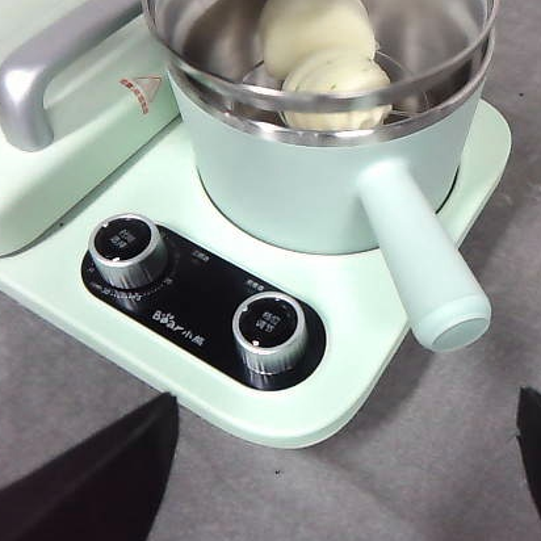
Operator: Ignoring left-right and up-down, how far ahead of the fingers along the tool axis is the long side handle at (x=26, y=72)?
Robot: 19.2 centimeters
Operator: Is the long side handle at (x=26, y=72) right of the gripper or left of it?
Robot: Left
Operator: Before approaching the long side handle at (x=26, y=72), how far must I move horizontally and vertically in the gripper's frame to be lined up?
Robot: Left by 15.2 centimeters and up by 5.7 centimeters
